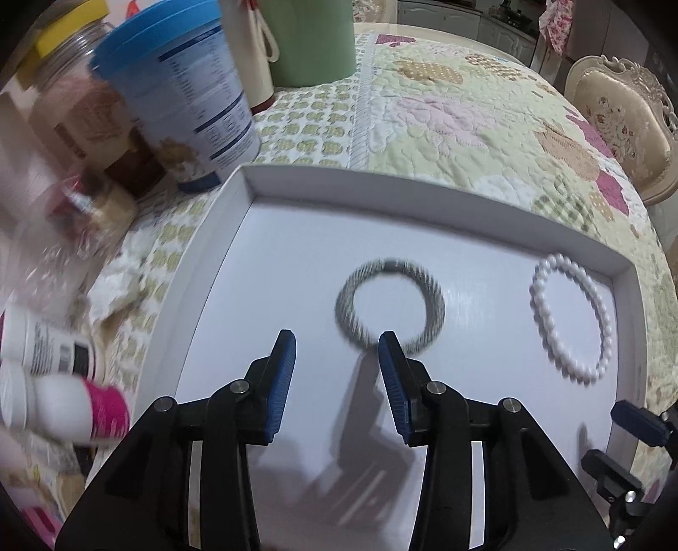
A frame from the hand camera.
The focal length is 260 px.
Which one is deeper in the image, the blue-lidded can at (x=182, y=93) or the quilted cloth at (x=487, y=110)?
the quilted cloth
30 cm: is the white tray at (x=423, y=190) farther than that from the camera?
nope
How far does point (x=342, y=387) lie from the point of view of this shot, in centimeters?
roughly 13.2 cm
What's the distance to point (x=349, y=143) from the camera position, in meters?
roughly 0.214 m
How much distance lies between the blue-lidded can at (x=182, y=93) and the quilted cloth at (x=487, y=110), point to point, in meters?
roughly 0.326 m
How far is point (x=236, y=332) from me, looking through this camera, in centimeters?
roughly 15.0 cm
